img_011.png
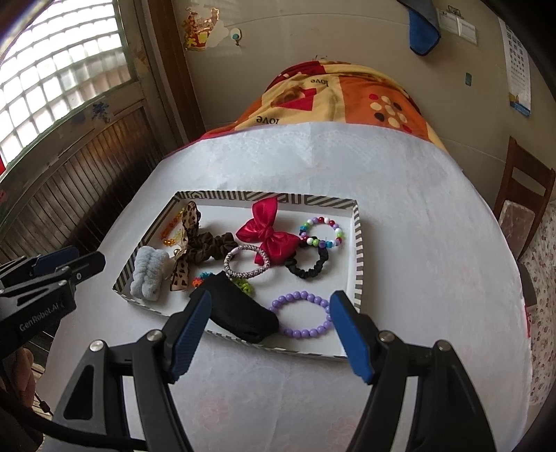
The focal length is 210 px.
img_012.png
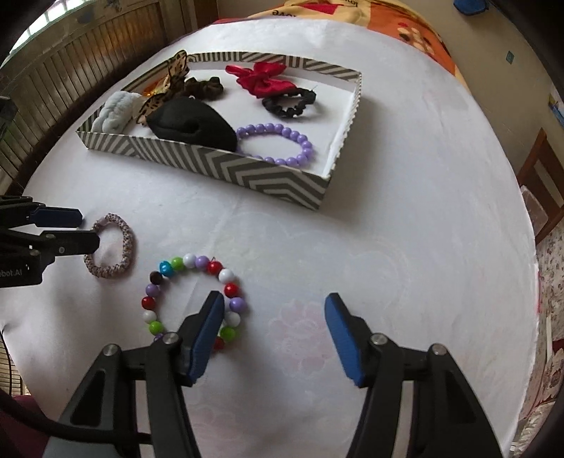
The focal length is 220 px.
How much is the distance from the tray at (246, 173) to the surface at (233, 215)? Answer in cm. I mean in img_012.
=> ~3.1 cm
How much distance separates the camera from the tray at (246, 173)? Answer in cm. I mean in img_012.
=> ~14.1 cm
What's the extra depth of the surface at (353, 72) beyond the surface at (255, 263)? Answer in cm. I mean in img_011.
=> ~16.2 cm
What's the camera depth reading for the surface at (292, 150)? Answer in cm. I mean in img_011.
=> ~39.3 cm
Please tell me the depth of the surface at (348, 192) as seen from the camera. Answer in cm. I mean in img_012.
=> ~16.1 cm
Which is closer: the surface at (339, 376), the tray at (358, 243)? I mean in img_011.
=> the surface at (339, 376)
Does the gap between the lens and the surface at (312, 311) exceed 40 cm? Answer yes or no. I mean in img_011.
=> no
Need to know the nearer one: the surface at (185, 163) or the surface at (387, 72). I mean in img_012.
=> the surface at (185, 163)
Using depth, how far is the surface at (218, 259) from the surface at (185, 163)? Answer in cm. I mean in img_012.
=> ~8.5 cm
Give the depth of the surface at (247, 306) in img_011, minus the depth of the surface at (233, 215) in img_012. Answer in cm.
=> 5.4 cm
